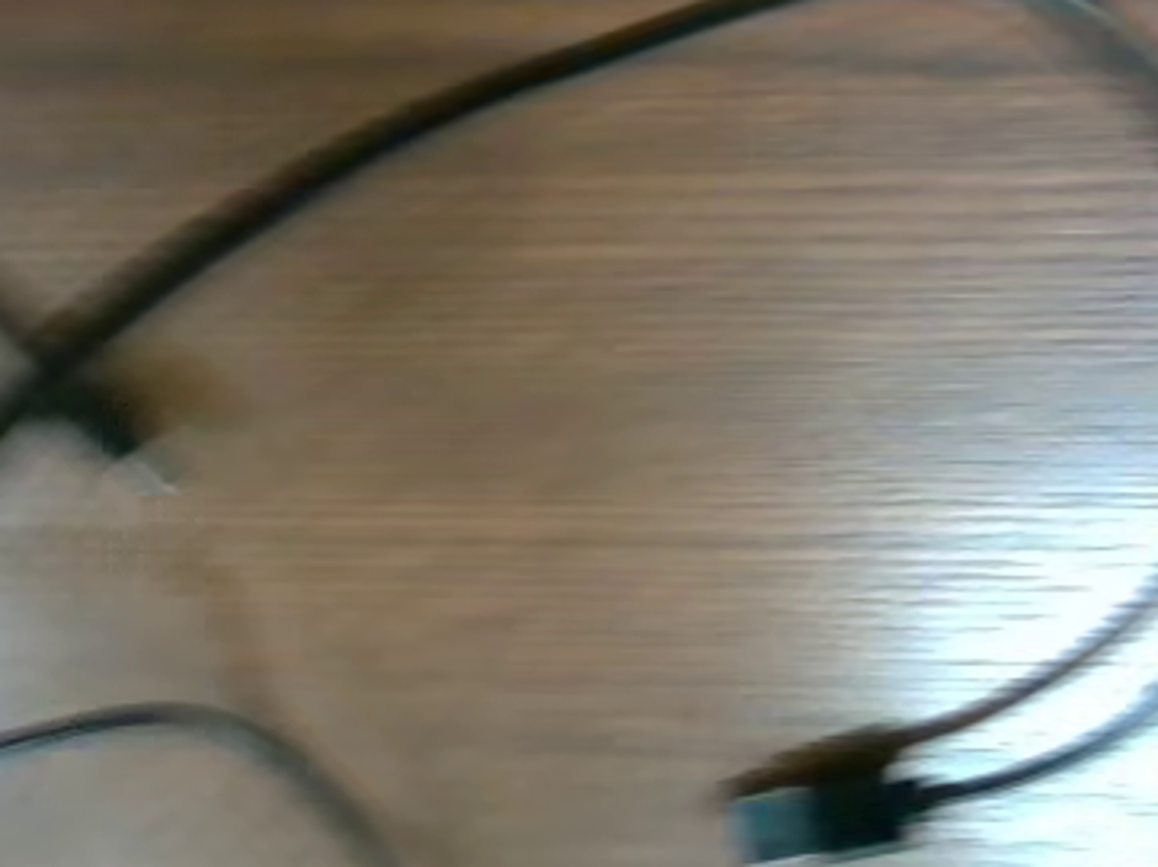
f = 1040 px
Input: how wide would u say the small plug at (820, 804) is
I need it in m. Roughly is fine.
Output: 0.03 m
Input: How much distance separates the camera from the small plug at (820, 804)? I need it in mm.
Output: 184 mm
